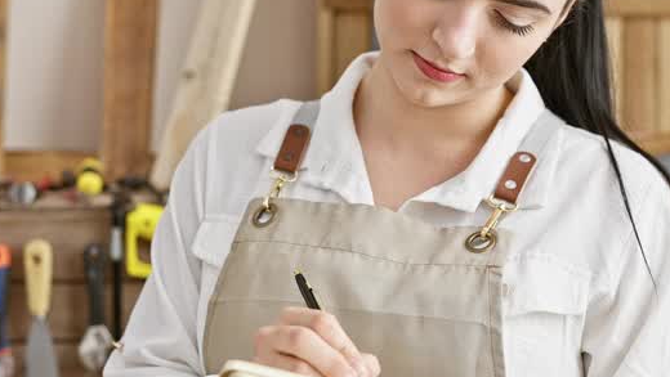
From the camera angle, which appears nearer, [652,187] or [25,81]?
[652,187]

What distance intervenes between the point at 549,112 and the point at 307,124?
0.77 ft

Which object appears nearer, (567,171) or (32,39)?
(567,171)

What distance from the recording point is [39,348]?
2.29 metres

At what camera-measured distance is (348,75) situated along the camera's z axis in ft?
4.88

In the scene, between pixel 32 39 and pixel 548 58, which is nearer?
pixel 548 58

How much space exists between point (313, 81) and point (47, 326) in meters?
0.74

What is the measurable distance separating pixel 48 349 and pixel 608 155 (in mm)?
1151

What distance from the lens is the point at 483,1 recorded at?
126cm

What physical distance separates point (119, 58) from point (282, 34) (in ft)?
0.98

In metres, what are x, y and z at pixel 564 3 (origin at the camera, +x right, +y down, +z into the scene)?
(0.20, -0.16, 1.32)

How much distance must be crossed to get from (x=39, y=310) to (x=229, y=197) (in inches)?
36.7

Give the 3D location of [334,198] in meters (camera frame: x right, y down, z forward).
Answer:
(0.00, 0.01, 1.41)

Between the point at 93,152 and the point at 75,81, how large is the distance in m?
0.13

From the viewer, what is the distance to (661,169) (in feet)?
4.66

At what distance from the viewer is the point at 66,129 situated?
2747 millimetres

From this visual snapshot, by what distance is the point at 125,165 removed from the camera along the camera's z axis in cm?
268

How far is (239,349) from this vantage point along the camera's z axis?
137cm

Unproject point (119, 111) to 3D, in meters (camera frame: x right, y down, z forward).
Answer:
(-0.37, -0.13, 2.68)

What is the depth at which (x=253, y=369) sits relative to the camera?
103cm

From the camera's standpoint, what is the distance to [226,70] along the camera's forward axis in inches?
97.3
